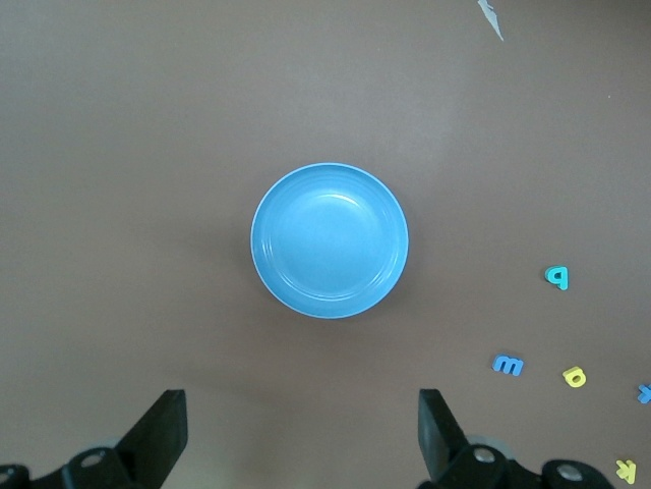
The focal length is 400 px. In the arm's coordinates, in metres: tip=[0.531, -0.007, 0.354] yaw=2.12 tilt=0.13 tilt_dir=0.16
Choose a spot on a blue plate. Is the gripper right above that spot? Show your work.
Blue plate: pixel (330, 240)
Spot straight below the gripper: (334, 239)
Offset right in the picture ~ -0.005 m
Offset up in the picture ~ -0.003 m
Picture right, in the arm's axes = (cos(yaw), sin(yaw)) = (cos(2.12), sin(2.12)) = (-0.522, 0.853)
Picture up, in the arm's axes = (-sin(yaw), cos(yaw)) = (-0.853, -0.522)
Move = offset right * picture right + offset up * picture up = -0.005 * (-0.522, 0.853) + (-0.003) * (-0.853, -0.522) = (0.005, -0.003) m
New position = tip + move = (0.531, -0.007) + (0.005, -0.003) = (0.536, -0.010) m
Distance to move = sqrt(0.005**2 + (-0.003)**2) = 0.006 m
Lined up (within 0.02 m)? 0.006 < 0.02, so yes
